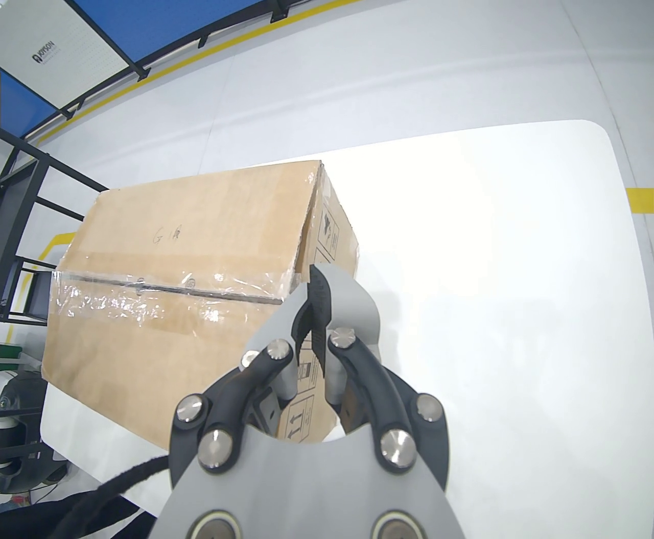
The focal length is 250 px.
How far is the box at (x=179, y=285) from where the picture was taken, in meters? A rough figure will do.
Maybe 0.20 m.
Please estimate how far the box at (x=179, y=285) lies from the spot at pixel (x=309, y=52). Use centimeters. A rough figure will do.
It's about 194 cm.
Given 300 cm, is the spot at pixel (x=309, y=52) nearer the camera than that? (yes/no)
yes
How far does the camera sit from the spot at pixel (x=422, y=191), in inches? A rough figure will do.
It's roughly 13 in from the lens.
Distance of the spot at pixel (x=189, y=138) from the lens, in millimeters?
The spot at pixel (x=189, y=138) sits about 1631 mm away.
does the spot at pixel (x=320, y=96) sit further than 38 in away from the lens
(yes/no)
yes
